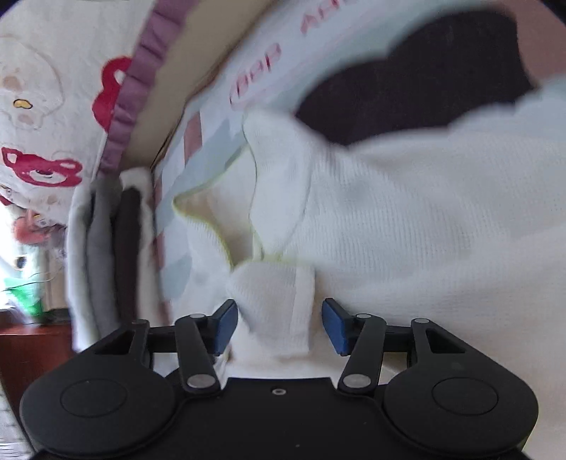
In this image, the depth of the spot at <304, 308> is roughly 138 mm.
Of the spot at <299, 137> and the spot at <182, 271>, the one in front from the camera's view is the spot at <299, 137>.
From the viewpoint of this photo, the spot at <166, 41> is 250 mm away.
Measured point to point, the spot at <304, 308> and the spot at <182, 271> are 292 mm apart.
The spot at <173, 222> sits 418 mm from the camera.
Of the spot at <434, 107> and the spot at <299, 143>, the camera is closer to the spot at <434, 107>.
